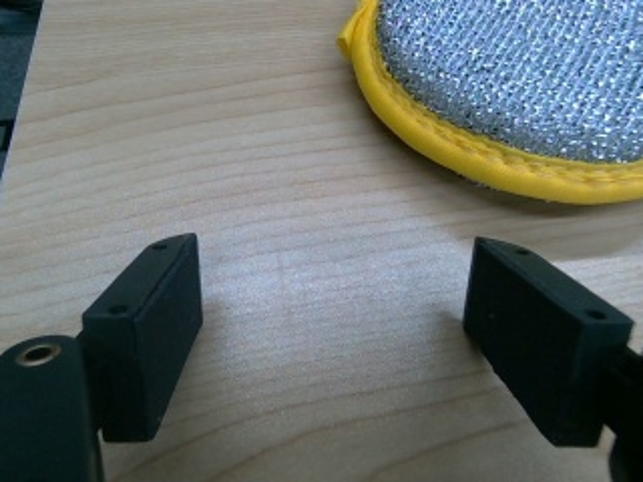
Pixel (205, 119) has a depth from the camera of 14.0 cm.
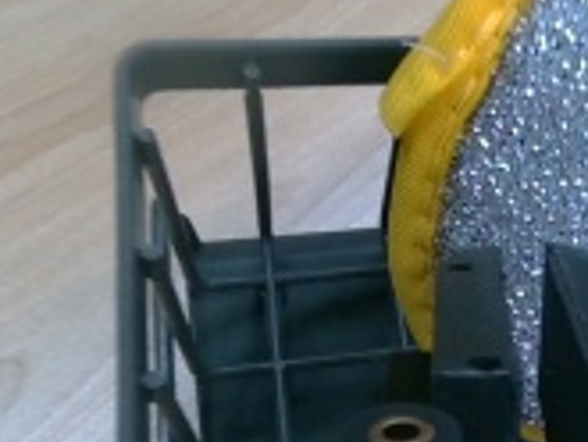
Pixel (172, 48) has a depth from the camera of 12.7 cm.
